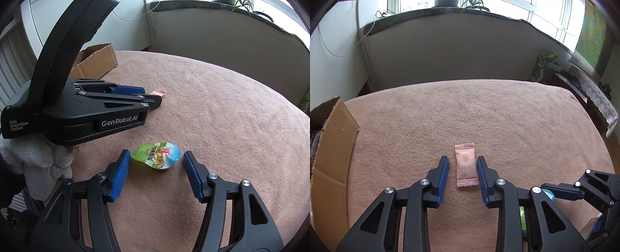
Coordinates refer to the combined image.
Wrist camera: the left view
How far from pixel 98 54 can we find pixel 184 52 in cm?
58.1

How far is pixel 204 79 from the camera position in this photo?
0.631 ft

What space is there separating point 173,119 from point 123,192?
10.4 cm

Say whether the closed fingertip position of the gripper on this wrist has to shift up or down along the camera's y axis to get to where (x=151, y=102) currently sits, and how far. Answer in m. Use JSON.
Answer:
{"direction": "up", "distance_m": 0.059}

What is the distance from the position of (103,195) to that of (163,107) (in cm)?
13.1

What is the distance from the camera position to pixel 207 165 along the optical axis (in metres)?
0.11

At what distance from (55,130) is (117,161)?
6.0 centimetres

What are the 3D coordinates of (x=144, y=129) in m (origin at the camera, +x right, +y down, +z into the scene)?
(-0.014, 0.008, 0.148)

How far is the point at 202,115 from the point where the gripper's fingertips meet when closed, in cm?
7.8

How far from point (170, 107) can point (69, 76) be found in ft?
0.64

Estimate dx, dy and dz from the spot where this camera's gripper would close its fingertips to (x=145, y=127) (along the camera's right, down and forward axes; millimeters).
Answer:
(-14, -31, 20)

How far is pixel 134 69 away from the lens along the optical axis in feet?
0.79

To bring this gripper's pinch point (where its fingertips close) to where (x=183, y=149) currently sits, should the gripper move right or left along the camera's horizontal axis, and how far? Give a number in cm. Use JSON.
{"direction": "right", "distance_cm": 3.0}

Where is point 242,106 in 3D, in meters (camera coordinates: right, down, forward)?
(0.135, -0.025, 0.148)

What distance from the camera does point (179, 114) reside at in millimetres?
154

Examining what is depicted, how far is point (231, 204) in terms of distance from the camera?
3.11 inches

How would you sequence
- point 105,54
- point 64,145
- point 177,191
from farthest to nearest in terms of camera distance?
point 105,54, point 177,191, point 64,145

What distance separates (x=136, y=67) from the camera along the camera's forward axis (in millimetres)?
244

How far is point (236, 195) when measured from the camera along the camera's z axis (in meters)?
0.06

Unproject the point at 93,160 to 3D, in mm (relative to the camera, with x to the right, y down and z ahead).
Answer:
(-77, 46, 127)

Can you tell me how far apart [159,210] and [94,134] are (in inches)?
3.47

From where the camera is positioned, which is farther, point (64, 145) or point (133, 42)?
point (133, 42)

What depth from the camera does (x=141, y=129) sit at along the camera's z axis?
5.83 inches

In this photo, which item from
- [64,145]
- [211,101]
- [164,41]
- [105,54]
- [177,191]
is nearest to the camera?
[64,145]

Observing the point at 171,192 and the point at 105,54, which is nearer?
the point at 171,192

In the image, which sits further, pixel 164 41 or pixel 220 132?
pixel 164 41

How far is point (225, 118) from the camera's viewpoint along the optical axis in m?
0.14
